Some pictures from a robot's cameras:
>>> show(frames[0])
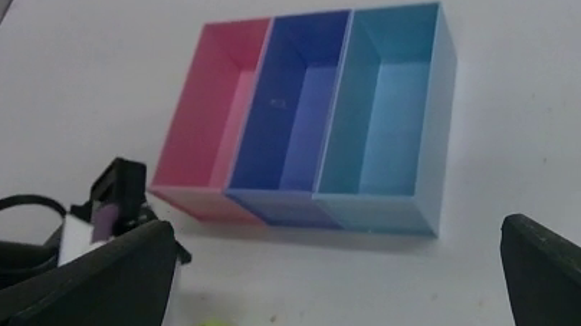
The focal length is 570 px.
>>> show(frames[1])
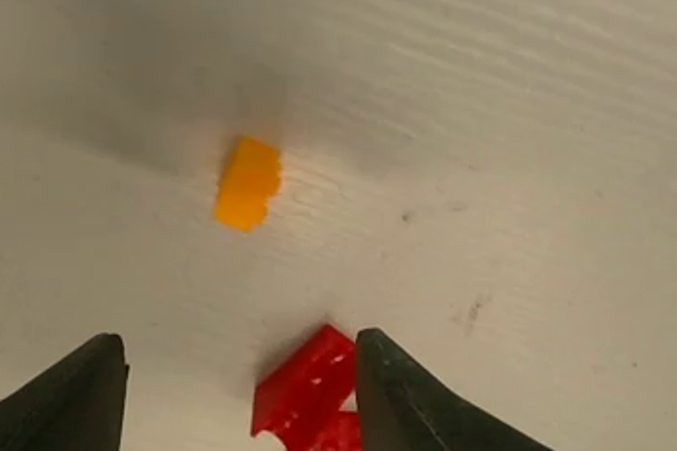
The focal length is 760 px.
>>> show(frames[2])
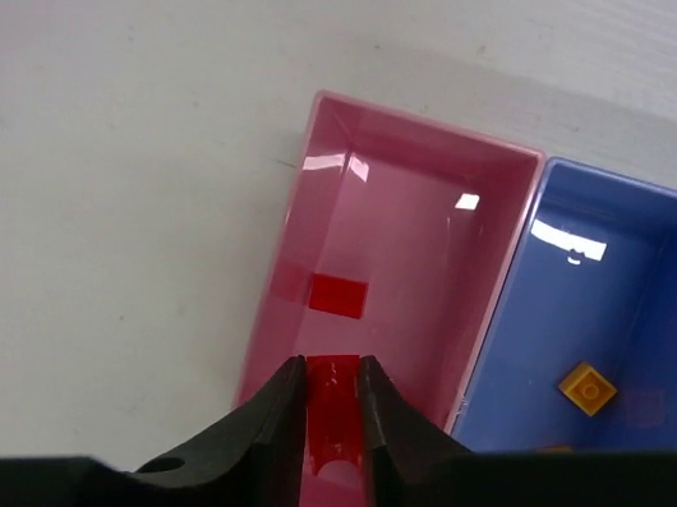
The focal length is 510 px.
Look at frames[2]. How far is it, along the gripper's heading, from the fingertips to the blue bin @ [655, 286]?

around 2.3 inches

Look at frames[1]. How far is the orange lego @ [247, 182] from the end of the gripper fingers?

around 1.6 inches

